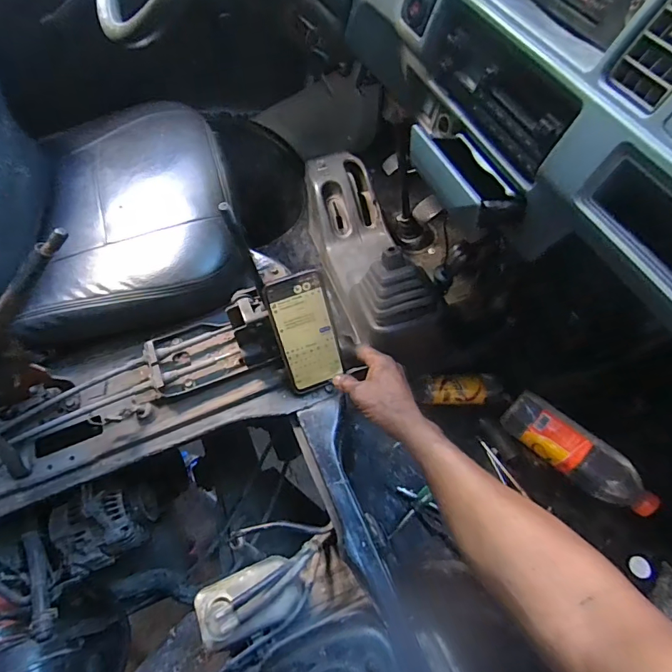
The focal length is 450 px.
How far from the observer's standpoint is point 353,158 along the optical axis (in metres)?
0.95

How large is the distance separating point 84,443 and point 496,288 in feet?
2.29

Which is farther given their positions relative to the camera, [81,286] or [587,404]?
[587,404]

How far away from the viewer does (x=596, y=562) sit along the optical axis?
0.37 meters

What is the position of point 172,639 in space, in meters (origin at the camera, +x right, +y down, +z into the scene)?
(-0.251, 0.462, 0.668)

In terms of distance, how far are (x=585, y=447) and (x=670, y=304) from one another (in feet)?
1.62

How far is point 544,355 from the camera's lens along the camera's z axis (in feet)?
2.60

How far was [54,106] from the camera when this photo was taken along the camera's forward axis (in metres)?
0.75

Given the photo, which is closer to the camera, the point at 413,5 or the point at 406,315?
the point at 413,5

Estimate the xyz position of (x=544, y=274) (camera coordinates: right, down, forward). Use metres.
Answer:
(0.321, -0.097, 0.721)

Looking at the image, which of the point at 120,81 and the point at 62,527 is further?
the point at 120,81

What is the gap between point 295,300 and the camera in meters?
0.57

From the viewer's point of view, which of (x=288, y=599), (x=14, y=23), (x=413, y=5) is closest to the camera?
(x=413, y=5)

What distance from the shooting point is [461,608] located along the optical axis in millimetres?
681

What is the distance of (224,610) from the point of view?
1.801ft

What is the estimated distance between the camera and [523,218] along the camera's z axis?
1.436 feet

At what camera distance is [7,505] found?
549 millimetres

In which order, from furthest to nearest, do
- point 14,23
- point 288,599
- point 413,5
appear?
1. point 14,23
2. point 288,599
3. point 413,5

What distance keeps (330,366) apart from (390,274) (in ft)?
0.56

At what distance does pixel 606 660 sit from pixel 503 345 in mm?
592

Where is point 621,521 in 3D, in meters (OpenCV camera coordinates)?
(0.442, 0.289, 0.739)

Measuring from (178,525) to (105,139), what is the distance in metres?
0.73

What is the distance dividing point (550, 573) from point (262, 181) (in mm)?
911
